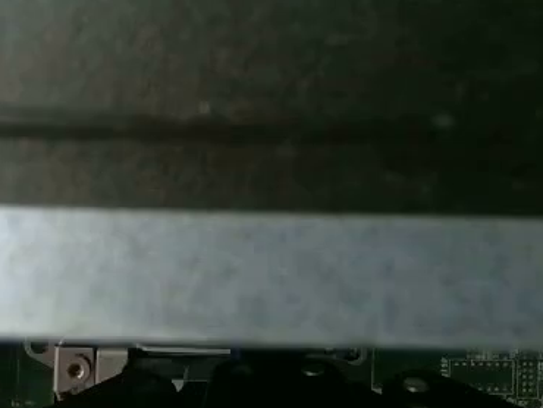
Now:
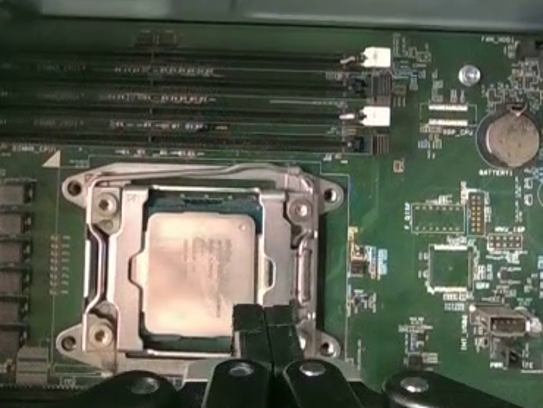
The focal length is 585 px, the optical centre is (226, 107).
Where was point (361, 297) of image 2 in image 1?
out of view
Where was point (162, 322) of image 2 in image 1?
out of view
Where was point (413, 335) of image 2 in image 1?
out of view
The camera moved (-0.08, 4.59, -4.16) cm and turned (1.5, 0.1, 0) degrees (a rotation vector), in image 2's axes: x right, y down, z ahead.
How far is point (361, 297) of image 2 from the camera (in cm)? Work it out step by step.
In image 1: out of view, so can't triangulate
Estimated depth ≈ 21.4 cm
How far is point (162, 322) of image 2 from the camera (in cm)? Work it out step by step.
In image 1: out of view, so can't triangulate
Estimated depth ≈ 20.4 cm
